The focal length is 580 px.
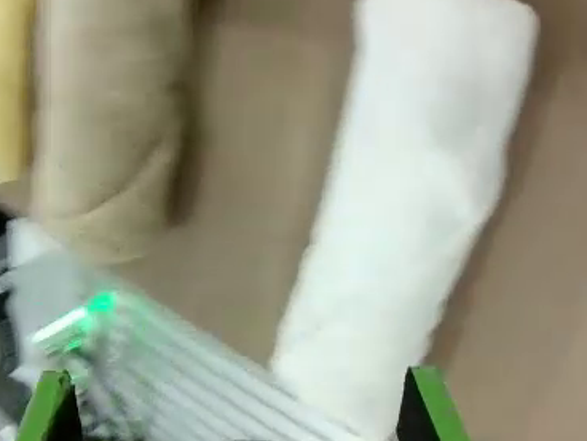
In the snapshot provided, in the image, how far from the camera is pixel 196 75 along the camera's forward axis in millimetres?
370

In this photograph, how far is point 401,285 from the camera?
25.1 centimetres

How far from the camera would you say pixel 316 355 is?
0.910 ft

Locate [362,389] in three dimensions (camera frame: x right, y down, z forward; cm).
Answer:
(3.4, 8.1, 27.4)

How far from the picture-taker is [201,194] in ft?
1.288

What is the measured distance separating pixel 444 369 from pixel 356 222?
0.123m

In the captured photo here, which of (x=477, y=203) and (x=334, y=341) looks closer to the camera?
(x=477, y=203)

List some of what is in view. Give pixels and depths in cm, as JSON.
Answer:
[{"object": "white towel", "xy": [415, 181], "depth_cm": 23.4}]

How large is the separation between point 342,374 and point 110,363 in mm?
574

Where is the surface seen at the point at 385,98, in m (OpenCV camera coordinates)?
(0.037, -0.048, 0.226)

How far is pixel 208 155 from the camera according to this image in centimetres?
38.1

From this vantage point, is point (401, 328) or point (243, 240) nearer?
point (401, 328)

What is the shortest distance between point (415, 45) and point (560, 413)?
8.26 inches

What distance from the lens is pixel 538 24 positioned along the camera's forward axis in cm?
24.7

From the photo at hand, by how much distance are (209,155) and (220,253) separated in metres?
0.068

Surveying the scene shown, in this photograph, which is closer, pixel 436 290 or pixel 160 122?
pixel 436 290

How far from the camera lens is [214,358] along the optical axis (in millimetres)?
643

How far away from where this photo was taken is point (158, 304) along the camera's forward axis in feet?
1.477
